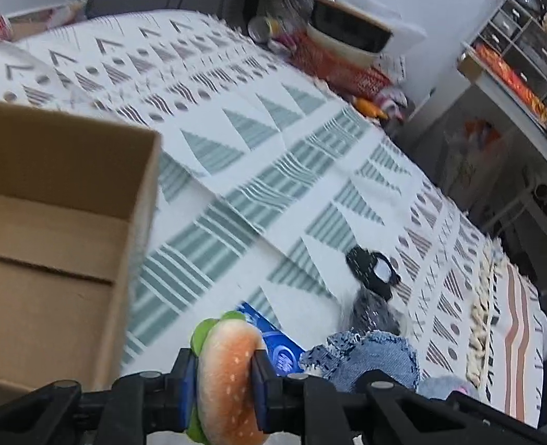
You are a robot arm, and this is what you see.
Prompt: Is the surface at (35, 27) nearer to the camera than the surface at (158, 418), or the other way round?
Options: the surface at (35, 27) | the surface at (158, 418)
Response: the surface at (158, 418)

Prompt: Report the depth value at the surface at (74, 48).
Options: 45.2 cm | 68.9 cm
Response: 45.2 cm

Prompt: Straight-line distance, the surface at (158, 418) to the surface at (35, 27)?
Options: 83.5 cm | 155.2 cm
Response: 155.2 cm

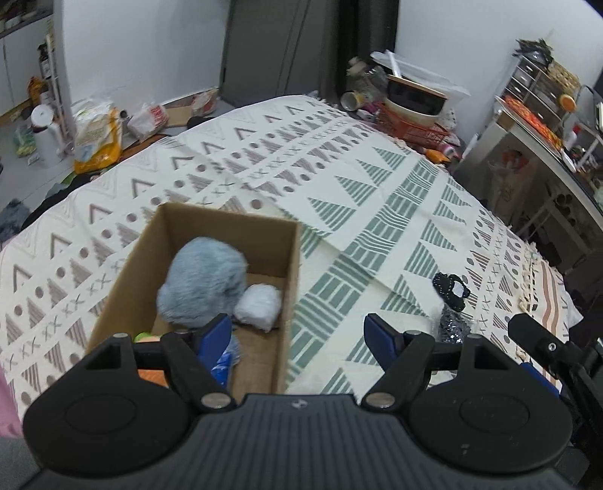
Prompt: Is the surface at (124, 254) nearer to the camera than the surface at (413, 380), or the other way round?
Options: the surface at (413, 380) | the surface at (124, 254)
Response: the surface at (413, 380)

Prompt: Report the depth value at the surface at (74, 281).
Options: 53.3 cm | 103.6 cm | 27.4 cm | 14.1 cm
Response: 27.4 cm

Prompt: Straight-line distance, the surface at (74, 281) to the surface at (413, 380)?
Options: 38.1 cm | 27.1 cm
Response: 38.1 cm

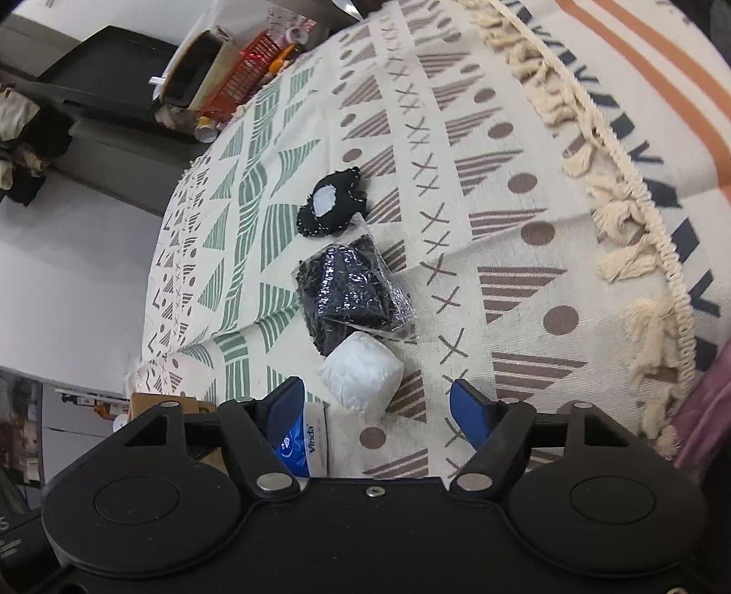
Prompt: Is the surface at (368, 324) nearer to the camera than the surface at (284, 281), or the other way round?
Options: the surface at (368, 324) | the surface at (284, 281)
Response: the surface at (368, 324)

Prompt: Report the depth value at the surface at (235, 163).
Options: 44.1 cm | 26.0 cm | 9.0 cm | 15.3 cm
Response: 44.1 cm

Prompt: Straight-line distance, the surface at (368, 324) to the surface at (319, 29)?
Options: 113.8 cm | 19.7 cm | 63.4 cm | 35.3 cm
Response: 63.4 cm

